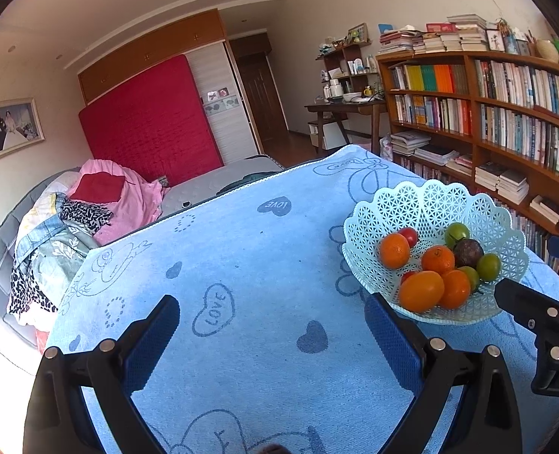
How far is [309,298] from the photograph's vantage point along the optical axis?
0.823 feet

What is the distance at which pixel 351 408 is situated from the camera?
5.52 inches

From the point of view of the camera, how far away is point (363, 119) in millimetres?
2307

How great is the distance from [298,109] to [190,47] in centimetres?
240.1

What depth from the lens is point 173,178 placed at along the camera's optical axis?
2.854m

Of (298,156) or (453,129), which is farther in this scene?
(298,156)

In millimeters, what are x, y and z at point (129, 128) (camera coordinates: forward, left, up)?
(2445, 2022, 1351)

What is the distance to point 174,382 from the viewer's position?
186 mm

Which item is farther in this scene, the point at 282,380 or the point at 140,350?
the point at 282,380

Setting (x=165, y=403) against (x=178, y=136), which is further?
(x=178, y=136)

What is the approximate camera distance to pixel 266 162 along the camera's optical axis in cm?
197.1

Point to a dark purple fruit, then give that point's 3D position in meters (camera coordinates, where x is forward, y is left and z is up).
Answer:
(467, 253), at (0.188, -0.205, -0.027)

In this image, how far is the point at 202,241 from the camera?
1.316ft

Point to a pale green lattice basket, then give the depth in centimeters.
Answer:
(424,204), 27.3 centimeters

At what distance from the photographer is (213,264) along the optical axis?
0.340m

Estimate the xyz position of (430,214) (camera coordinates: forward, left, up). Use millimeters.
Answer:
(268, -207, 18)

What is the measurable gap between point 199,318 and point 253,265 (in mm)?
105

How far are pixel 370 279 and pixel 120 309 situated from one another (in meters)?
0.358

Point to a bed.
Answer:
[189,191]

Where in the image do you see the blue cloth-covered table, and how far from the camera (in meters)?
(255, 245), 0.353 meters

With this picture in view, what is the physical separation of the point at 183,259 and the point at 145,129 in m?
3.009
